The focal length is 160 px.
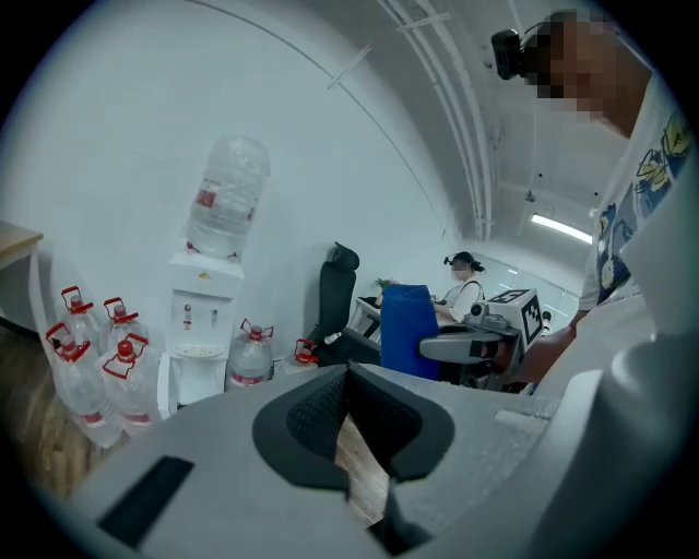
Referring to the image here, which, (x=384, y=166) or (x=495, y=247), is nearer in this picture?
(x=384, y=166)

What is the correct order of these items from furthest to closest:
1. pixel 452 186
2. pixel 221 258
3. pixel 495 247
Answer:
pixel 495 247 > pixel 452 186 > pixel 221 258

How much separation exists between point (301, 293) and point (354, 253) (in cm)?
50.2

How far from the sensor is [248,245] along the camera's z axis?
82.8 centimetres

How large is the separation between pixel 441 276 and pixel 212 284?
11.378 feet

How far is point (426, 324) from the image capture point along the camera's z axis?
0.176 m

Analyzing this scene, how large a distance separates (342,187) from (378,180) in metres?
0.391

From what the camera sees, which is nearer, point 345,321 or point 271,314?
point 271,314

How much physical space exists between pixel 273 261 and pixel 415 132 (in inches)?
73.28

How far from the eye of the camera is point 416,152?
1427 mm

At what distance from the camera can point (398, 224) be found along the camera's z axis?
163.5 centimetres

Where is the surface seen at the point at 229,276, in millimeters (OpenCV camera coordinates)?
(-478, -7, 576)

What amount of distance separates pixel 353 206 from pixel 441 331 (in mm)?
1174

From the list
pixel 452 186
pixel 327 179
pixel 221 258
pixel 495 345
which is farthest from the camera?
pixel 452 186

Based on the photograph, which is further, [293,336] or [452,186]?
[452,186]

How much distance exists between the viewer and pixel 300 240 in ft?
3.395

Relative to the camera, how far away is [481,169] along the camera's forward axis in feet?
5.124

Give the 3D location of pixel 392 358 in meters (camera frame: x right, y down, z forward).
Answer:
(0.048, 0.090, 0.171)

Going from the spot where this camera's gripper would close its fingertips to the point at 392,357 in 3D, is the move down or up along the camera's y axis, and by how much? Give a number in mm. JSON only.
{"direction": "down", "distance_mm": 35}

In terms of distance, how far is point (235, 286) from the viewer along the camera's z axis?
602mm

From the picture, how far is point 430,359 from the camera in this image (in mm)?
162

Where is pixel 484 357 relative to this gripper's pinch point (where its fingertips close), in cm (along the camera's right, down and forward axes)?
(14.1, 3.4, 3.1)

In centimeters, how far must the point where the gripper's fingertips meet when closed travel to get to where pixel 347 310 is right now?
120.3

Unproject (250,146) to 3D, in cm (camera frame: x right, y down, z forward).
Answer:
(-38.4, -51.4, 48.1)

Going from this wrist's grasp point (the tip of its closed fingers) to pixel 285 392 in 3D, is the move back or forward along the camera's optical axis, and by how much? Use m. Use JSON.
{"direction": "back", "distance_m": 0.043}

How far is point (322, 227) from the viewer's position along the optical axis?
1.104 m

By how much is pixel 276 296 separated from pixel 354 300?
0.751 metres
